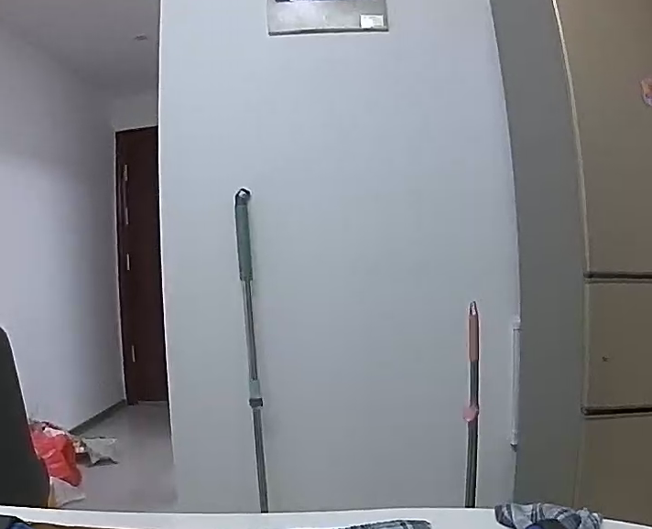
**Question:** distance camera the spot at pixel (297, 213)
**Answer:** 4.9 feet

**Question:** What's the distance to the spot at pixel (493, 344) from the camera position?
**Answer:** 4.7 feet

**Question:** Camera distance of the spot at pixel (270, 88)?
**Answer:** 4.9 feet

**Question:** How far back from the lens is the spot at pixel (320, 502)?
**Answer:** 4.7 feet

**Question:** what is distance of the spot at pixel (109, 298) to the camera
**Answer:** 13.2 feet

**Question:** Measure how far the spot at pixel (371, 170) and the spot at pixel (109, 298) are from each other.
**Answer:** 10.3 feet

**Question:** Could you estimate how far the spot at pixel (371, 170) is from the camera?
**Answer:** 4.8 feet

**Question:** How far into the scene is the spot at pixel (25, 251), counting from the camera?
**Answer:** 9.5 feet

